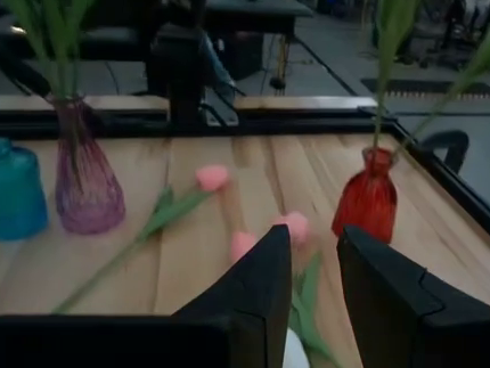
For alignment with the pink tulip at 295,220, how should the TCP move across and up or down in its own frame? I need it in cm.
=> Right by 0.3 centimeters, then down by 13.4 centimeters.
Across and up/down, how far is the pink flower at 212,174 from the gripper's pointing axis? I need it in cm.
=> Left by 10.1 centimeters, then down by 10.9 centimeters.
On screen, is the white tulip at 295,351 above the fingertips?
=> No.
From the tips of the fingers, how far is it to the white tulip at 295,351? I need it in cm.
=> 20.3 centimeters.
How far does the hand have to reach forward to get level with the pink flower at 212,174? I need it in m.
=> 0.349 meters.
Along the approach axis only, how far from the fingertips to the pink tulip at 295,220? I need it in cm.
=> 27.2 centimeters.
